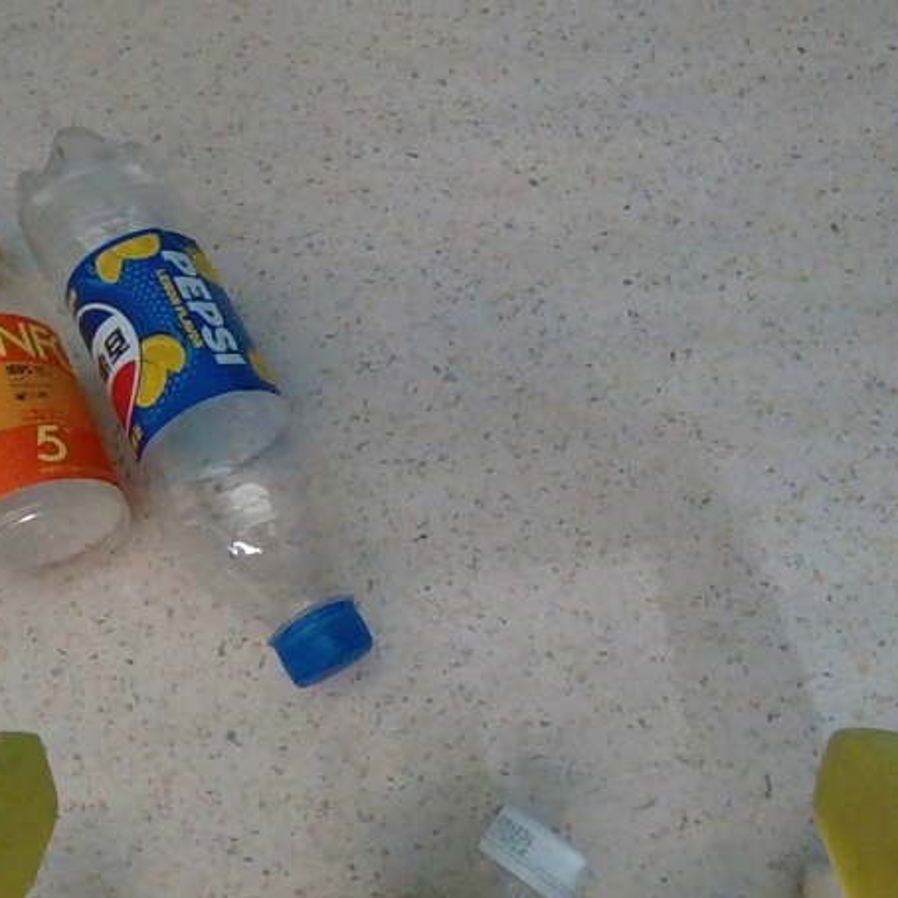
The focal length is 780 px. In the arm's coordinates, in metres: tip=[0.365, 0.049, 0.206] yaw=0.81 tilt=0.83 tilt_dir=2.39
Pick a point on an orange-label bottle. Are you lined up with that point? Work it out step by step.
Orange-label bottle: pixel (2, 416)
Going straight down, the gripper lands at: (439, 777)
Gap right in the image ≈ -0.146 m
Gap up in the image ≈ 0.114 m
Image right, in the arm's axes = (cos(yaw), sin(yaw)) = (cos(0.81), sin(0.81)) = (0.689, 0.724)
Image up, in the arm's axes = (-sin(yaw), cos(yaw)) = (-0.724, 0.689)
Move = gap right · image right + gap up · image up = -0.146 · (0.689, 0.724) + 0.114 · (-0.724, 0.689) = (-0.183, -0.027) m
New position = tip + move = (0.365, 0.049) + (-0.183, -0.027) = (0.182, 0.022) m
Distance to move = √((-0.183)² + (-0.027)²) = 0.185 m
Lined up (within 0.02 m)? 0.185 ≥ 0.02, so no
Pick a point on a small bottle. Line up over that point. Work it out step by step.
Small bottle: pixel (28, 489)
Going straight down, the gripper lands at: (439, 777)
Gap right in the image ≈ -0.133 m
Gap up in the image ≈ 0.087 m
Image right, in the arm's axes = (cos(yaw), sin(yaw)) = (cos(0.81), sin(0.81)) = (0.689, 0.724)
Image up, in the arm's axes = (-sin(yaw), cos(yaw)) = (-0.724, 0.689)
Move = gap right · image right + gap up · image up = -0.133 · (0.689, 0.724) + 0.087 · (-0.724, 0.689) = (-0.155, -0.036) m
New position = tip + move = (0.365, 0.049) + (-0.155, -0.036) = (0.210, 0.013) m
Distance to move = √((-0.155)² + (-0.036)²) = 0.159 m
Lined up before the move (within 0.02 m)? 0.159 ≥ 0.02, so no
